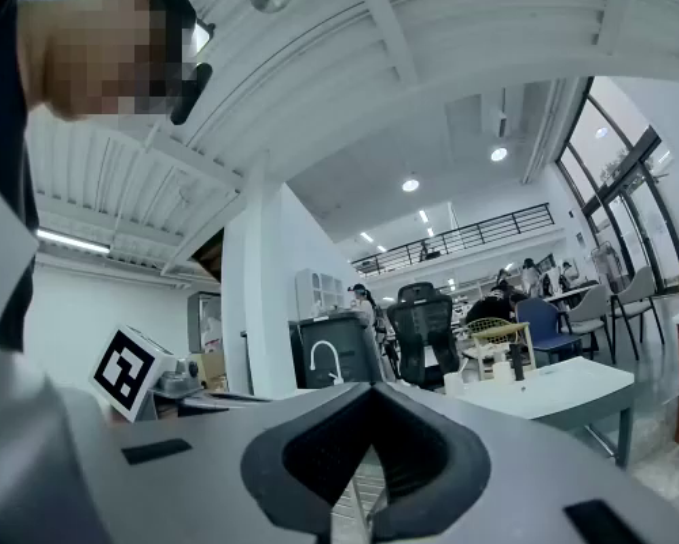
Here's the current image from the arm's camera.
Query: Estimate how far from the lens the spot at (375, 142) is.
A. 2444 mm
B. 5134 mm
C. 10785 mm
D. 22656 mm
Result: B.
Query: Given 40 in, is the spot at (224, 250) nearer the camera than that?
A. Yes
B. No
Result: B.
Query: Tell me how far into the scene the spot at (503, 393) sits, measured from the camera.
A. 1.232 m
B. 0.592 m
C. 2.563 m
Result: B.
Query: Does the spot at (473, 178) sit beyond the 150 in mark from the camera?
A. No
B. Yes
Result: B.
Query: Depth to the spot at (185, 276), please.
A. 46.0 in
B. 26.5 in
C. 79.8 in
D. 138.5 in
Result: D.
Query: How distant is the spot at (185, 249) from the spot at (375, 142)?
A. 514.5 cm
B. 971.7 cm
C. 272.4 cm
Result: A.
